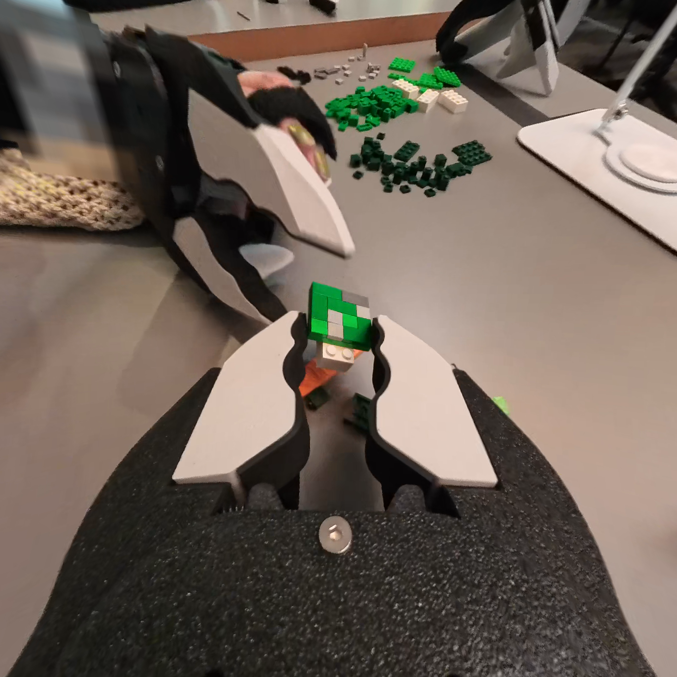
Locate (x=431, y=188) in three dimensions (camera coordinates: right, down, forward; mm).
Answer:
(86, -138, 262)

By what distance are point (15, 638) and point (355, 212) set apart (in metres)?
0.30

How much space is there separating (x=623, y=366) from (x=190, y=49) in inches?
11.07

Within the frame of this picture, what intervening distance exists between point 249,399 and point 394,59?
0.55 m

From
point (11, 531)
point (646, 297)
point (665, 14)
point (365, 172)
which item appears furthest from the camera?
point (665, 14)

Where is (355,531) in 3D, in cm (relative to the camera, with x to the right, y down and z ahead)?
(0.3, 3.4, 5.0)

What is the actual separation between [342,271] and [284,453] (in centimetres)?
16.6

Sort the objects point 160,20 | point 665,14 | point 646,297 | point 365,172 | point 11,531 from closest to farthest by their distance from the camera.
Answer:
point 11,531 < point 646,297 < point 365,172 < point 160,20 < point 665,14

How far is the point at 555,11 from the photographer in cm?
154.2

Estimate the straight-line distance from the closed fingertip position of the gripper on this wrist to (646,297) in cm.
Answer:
23.8

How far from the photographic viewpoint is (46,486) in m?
0.14

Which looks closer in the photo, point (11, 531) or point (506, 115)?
point (11, 531)

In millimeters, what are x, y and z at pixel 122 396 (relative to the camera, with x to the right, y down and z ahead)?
(-123, 33, 162)

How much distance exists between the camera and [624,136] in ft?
1.02

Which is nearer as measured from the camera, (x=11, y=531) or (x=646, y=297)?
(x=11, y=531)

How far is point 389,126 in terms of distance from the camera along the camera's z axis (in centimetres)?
32.2

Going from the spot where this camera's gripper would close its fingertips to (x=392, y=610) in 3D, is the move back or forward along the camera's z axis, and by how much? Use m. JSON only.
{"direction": "back", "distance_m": 0.102}

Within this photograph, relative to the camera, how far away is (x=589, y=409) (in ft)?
0.55

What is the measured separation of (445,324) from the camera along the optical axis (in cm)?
19.3

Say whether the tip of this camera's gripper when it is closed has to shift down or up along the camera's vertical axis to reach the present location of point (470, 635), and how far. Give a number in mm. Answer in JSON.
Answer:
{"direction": "down", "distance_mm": 51}

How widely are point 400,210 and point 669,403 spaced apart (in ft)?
0.73

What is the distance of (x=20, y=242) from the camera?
0.22 meters

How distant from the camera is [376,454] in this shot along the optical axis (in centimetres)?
7.2

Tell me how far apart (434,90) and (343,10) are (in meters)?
0.24

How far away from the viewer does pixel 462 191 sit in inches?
10.52

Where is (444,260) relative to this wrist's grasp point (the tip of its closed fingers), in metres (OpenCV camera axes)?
(0.083, -0.051, 0.080)

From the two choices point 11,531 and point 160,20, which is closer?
point 11,531
